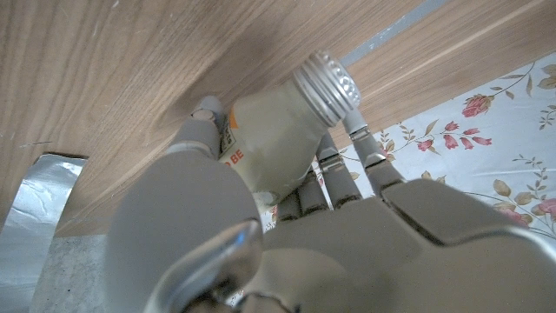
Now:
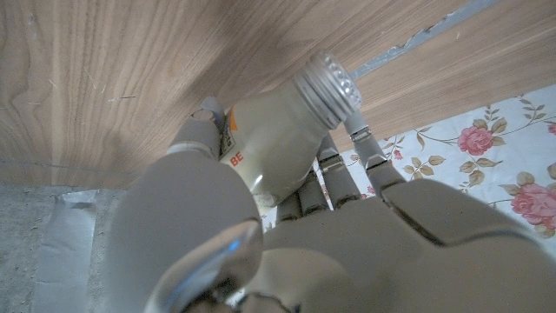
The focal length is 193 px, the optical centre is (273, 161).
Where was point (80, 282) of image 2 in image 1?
out of view
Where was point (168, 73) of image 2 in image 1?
[88, 120]
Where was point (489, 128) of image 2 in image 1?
[384, 148]
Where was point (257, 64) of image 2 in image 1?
[177, 110]
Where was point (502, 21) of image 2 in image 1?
[358, 77]
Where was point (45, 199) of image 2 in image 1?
out of view
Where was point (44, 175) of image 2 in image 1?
out of view
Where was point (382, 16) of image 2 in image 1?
[270, 75]
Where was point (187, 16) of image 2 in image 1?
[98, 76]
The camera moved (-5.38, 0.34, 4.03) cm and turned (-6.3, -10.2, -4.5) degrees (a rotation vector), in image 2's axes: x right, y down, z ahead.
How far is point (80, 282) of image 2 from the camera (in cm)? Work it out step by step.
In image 1: out of view, so can't triangulate
Estimated depth ≈ 58.2 cm
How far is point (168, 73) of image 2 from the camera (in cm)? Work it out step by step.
In image 1: (88, 120)
Lens distortion: small, but non-square pixels can throw off triangulation
Estimated depth ≈ 21.5 cm
